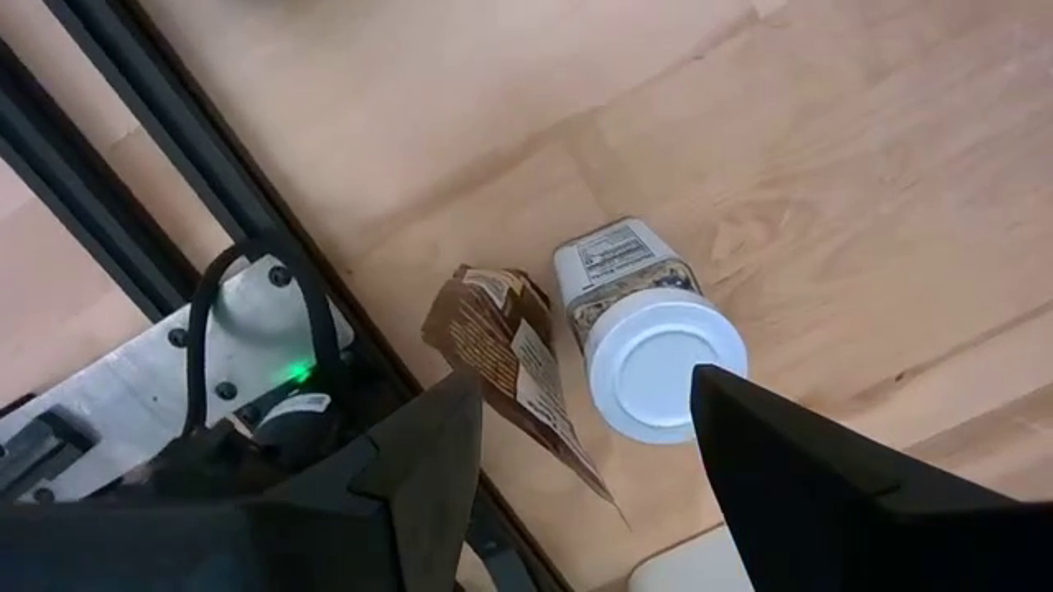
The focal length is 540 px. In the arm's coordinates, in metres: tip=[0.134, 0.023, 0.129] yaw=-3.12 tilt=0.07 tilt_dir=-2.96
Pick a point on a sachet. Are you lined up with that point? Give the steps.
Sachet: pixel (505, 362)
Going straight down, the gripper lands at: (533, 241)
Gap right in the picture ≈ -0.014 m
Gap up in the picture ≈ -0.013 m
Picture right, in the arm's axes = (cos(yaw), sin(yaw)) = (cos(-3.12), sin(-3.12)) = (-1.000, -0.022)
Picture up, in the arm's axes = (-sin(yaw), cos(yaw)) = (0.022, -1.000)
Move = gap right × picture right + gap up × picture up = -0.014 × (-1.000, -0.022) + (-0.013) × (0.022, -1.000) = (0.014, 0.013) m
New position = tip + move = (0.134, 0.023) + (0.014, 0.013) = (0.148, 0.036) m
Distance to move = √(0.014² + 0.013²) = 0.019 m
Lined up (within 0.02 m)? 0.019 < 0.02, so yes
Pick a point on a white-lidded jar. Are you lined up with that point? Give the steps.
White-lidded jar: pixel (647, 329)
Going straight down, the gripper lands at: (533, 241)
Gap right in the picture ≈ 0.024 m
Gap up in the picture ≈ -0.001 m
Picture right, in the arm's axes = (cos(yaw), sin(yaw)) = (cos(-3.12), sin(-3.12)) = (-1.000, -0.022)
Picture up, in the arm's axes = (-sin(yaw), cos(yaw)) = (0.022, -1.000)
Move = gap right × picture right + gap up × picture up = 0.024 × (-1.000, -0.022) + (-0.001) × (0.022, -1.000) = (-0.024, 0.000) m
New position = tip + move = (0.134, 0.023) + (-0.024, 0.000) = (0.110, 0.023) m
Distance to move = √((-0.024)² + 0.000²) = 0.024 m
Lined up (within 0.02 m)? 0.024 ≥ 0.02, so no
